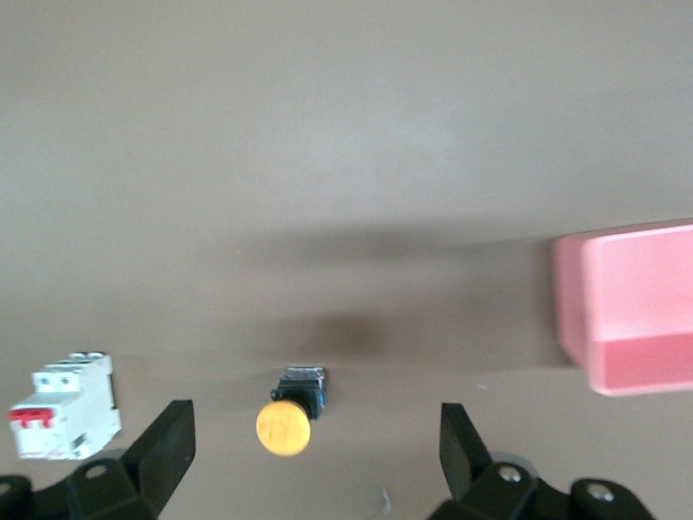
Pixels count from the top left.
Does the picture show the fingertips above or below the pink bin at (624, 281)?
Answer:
Below
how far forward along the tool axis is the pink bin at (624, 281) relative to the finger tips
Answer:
17.3 cm
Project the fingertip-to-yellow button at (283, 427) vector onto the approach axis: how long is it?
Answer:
11.3 cm
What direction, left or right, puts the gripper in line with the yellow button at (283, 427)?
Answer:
Left
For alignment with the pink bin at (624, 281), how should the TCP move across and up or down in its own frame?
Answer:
Right 23.4 cm and up 2.4 cm
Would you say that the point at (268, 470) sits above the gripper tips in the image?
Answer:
No
